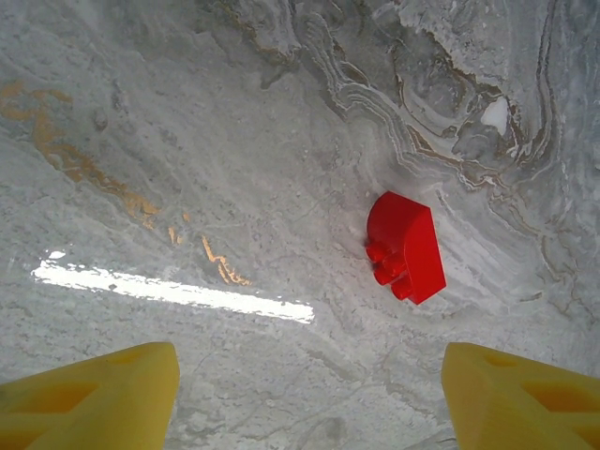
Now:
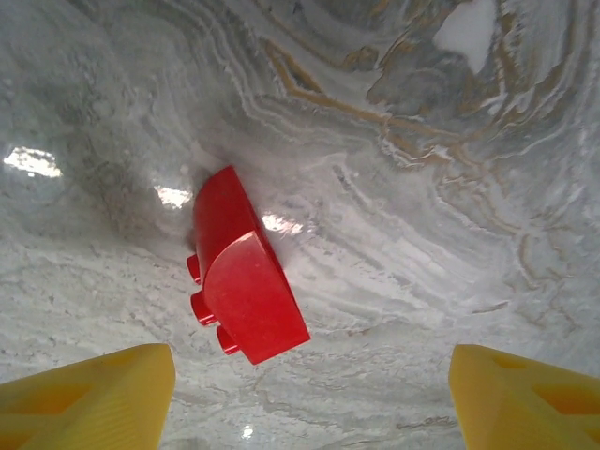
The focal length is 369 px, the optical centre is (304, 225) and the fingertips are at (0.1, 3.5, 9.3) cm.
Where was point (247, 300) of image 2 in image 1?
[421, 254]
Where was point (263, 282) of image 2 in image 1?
[430, 241]
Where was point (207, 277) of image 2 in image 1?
[406, 237]
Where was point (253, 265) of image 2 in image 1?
[426, 230]
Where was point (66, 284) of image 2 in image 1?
[297, 269]
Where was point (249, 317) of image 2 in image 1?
[421, 266]
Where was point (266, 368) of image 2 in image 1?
[391, 347]
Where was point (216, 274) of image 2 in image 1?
[410, 235]
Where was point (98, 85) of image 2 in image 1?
[339, 151]
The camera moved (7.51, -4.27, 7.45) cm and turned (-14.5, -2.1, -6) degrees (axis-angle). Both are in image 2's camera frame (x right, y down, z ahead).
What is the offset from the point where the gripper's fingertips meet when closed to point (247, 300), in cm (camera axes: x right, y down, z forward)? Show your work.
Match in image 1: (421, 254)
Lens distortion: small
Corrected for the turn = (421, 254) rotated by (14.5, 2.1, 6) degrees = (438, 173)
Parallax in x = 438 - 247 = 191 px
Pixels from centre = 438 - 304 = 134 px
Depth = (focal length * move right - pixels from centre * move ahead) / parallax = (369 * 7.51 - 134 * 7.45) / 191 = (2771.19 - 998.3) / 191 = 1772.89 / 191 = 9.3 cm
Right of the camera = (x - centre x) * depth / focal length = (247 - 304) * 9.3 / 369 = -1.4 cm
Down from the camera = (y - centre y) * depth / focal length = (300 - 225) * 9.3 / 369 = 1.9 cm
From the fingertips = (right, down, depth) - fingertips = (-1.4, 1.9, 9.3) - (0.1, 3.5, 9.3) = (-1.5, -1.6, 0.0) cm
Is that point where the fingertips would close? maybe
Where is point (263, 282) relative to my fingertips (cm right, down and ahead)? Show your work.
Match in image 1: (430, 241)
Lens distortion: small
Corrected for the turn = (430, 241) rotated by (14.5, 2.1, 6) degrees = (450, 161)
Parallax in x = 450 - 263 = 187 px
Pixels from centre = 450 - 304 = 146 px
Depth = (focal length * move right - pixels from centre * move ahead) / parallax = (369 * 7.51 - 146 * 7.45) / 187 = (2771.19 - 1087.7) / 187 = 1683.49 / 187 = 9.0 cm
Right of the camera = (x - centre x) * depth / focal length = (263 - 304) * 9.0 / 369 = -1.0 cm
Down from the camera = (y - centre y) * depth / focal length = (282 - 225) * 9.0 / 369 = 1.4 cm
From the fingertips = (right, down, depth) - fingertips = (-1.0, 1.4, 9.0) - (0.1, 3.5, 9.3) = (-1.1, -2.1, -0.3) cm
Is that point where the fingertips would close? no
